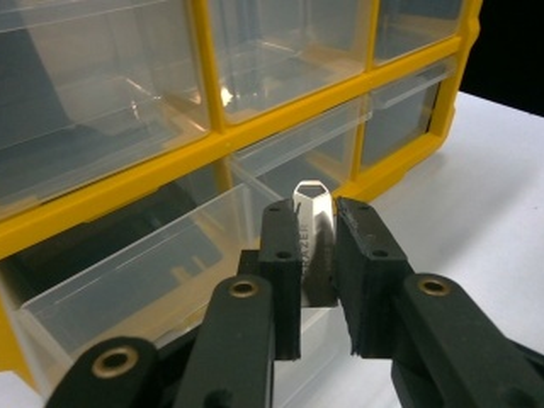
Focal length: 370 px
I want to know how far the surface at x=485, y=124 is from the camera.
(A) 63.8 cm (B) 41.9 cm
B
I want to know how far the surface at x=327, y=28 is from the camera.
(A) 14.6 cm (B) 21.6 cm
B
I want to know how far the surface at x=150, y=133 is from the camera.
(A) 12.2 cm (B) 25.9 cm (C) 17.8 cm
C
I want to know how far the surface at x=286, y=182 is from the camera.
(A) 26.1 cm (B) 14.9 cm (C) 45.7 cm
A
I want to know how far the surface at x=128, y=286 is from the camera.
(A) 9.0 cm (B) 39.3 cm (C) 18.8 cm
C
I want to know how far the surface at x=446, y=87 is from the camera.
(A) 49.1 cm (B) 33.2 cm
B
